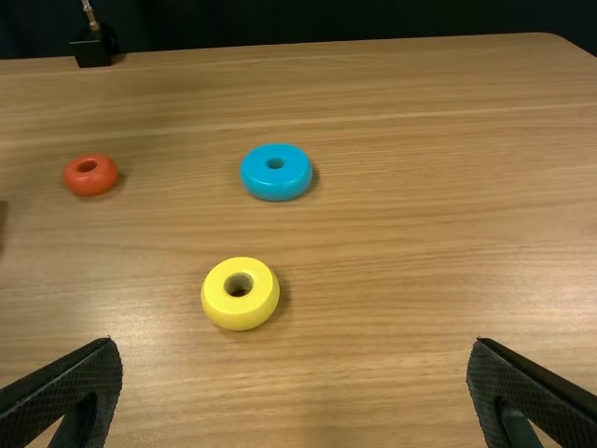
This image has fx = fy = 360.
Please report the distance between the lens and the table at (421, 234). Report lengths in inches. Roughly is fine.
Close to 11 in.
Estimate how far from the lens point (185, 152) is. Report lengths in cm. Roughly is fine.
Roughly 36 cm.
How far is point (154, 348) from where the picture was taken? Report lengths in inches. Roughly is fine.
Approximately 9 in.
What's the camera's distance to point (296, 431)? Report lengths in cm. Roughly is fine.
Estimated at 18 cm.
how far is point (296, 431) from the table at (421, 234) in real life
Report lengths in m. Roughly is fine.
The distance is about 0.17 m.
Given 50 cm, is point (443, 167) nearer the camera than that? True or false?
true
